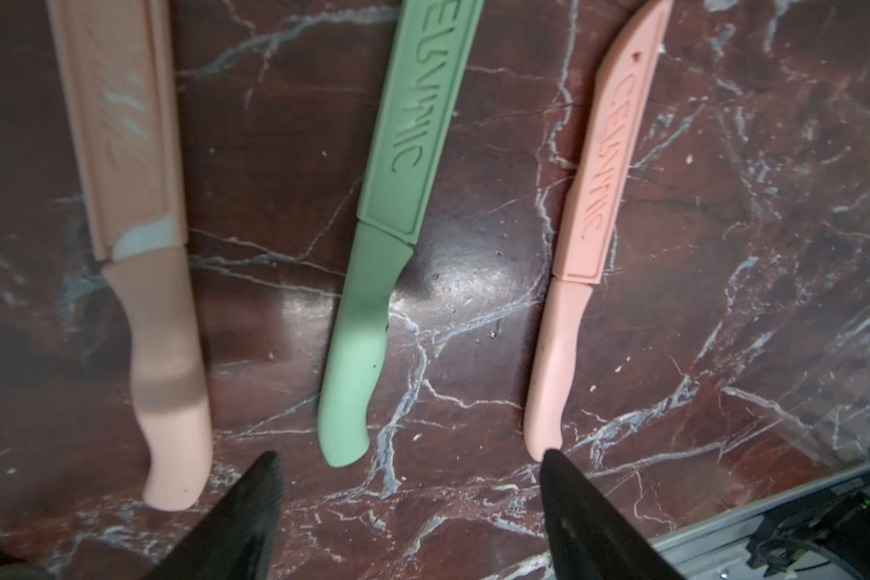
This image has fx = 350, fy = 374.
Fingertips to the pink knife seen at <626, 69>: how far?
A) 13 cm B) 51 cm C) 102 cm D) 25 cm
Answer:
A) 13 cm
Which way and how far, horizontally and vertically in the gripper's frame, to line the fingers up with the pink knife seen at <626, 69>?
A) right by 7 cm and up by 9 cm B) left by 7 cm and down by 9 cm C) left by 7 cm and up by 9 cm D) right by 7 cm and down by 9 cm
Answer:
A) right by 7 cm and up by 9 cm
